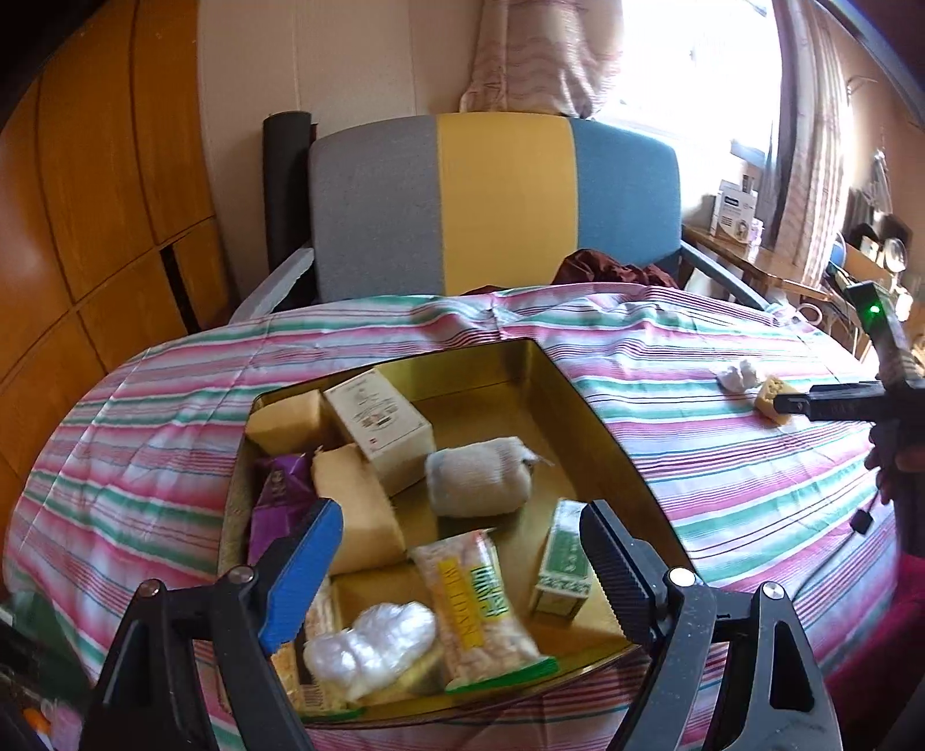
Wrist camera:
Q: If a card slides sideways across the lens and the snack packet at (480, 601) is still visible after the purple packet at (278, 497) is hidden, which side did the card come from, right or left?
A: left
Q: In Hebrew reading order, which of the snack packet at (480, 601) or the purple packet at (278, 497) would be read first?
A: the snack packet
